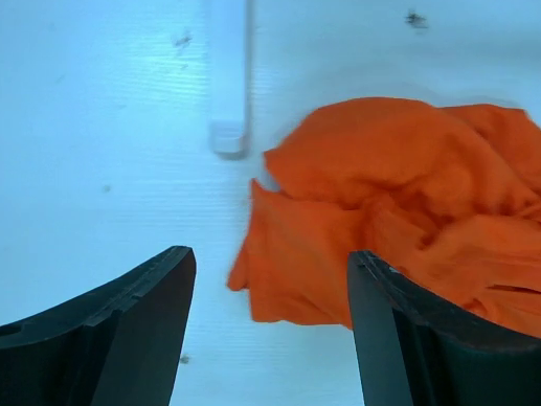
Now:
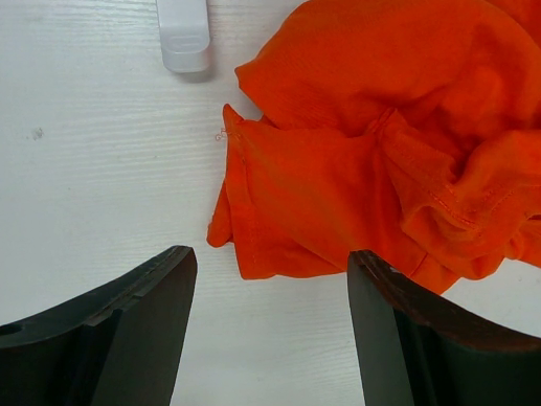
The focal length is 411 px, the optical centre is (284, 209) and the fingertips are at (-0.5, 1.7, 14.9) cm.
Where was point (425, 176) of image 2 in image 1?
[402, 243]
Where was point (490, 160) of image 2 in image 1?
[457, 236]
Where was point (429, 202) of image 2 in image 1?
[404, 264]
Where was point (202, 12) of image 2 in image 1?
[243, 109]
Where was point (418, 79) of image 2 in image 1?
[401, 169]
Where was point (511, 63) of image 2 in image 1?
[476, 163]
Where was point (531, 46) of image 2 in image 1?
[491, 152]
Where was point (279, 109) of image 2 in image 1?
[293, 184]
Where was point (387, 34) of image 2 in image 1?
[377, 135]
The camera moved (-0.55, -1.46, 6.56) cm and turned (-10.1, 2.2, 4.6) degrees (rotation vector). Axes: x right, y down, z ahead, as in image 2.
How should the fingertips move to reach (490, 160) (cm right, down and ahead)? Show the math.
Match in image 1: (457, 236)
Lens distortion: small
Corrected for the turn = (457, 236) rotated by (10.1, -2.2, -4.6) degrees = (438, 150)
Disparity in x = 438 − 490 = -52 px
Pixels from centre = 438 − 284 = 154 px
Depth = (focal length × move right − pixels from centre × move ahead) / disparity = (411 × (-0.55) − 154 × 6.56) / (-52) = (-226.05 − 1010.24) / (-52) = -1236.29 / (-52) = 23.8 cm
Right of the camera = (x − centre x) × depth / focal length = (490 − 284) × 23.8 / 411 = 11.9 cm
Down from the camera = (y − centre y) × depth / focal length = (160 − 209) × 23.8 / 411 = -2.8 cm
Offset = (right, down, depth) − fingertips = (11.9, -2.8, 23.8) − (-0.5, 1.7, 14.9) = (12.4, -4.5, 8.9) cm
Between the fingers? no
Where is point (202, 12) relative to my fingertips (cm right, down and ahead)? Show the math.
Match in image 1: (243, 109)
Lens distortion: small, but the point shifts too little to triangulate reliably
Depth ≈ 23.7 cm
Right of the camera ≈ -4.8 cm
Down from the camera ≈ -11.5 cm
Offset = (right, down, depth) − fingertips = (-4.8, -11.5, 23.7) − (-0.5, 1.7, 14.9) = (-4.3, -13.2, 8.8) cm
Between the fingers? no
